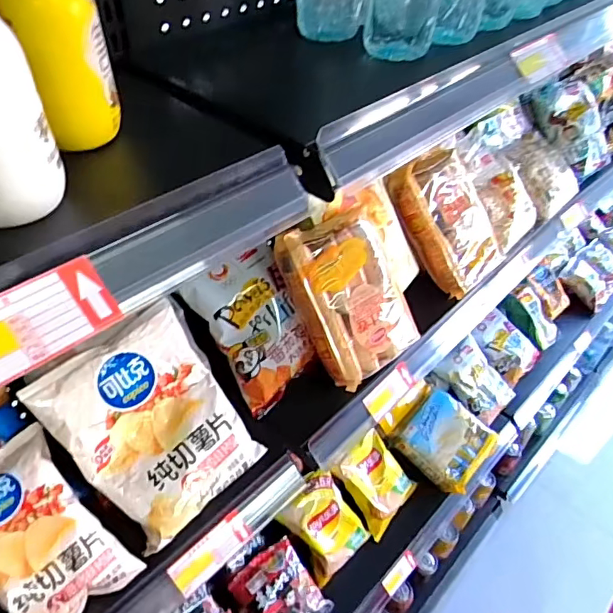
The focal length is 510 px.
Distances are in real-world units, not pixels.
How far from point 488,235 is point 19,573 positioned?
75.8 centimetres

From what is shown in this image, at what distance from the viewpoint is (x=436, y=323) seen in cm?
82.7

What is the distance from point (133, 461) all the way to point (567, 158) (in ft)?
3.380

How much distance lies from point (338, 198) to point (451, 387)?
0.785 metres

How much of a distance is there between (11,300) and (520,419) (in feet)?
5.244

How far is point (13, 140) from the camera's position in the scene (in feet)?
0.830

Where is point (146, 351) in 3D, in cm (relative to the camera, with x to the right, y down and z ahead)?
(-17.2, 4.9, 54.9)

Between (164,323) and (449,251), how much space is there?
455 mm

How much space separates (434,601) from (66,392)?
1.469 metres

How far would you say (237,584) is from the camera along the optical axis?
0.965 metres

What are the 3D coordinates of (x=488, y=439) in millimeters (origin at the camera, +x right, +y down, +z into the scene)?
(443, 324, 1241)

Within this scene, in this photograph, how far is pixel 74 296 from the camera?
25.8 cm

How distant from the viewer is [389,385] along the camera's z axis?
721 millimetres

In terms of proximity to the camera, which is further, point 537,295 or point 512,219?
point 537,295

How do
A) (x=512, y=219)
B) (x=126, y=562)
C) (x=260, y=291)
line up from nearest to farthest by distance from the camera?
(x=126, y=562)
(x=260, y=291)
(x=512, y=219)

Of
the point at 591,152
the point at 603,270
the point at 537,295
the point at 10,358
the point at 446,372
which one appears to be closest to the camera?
the point at 10,358

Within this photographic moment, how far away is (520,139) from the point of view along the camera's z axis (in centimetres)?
104.2

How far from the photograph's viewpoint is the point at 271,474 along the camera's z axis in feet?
2.001

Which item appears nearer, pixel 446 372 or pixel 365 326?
pixel 365 326

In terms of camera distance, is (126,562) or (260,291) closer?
(126,562)

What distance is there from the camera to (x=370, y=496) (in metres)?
1.115

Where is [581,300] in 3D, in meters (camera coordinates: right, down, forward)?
(0.911, -0.020, 1.695)

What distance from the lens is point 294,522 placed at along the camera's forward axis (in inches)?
40.06
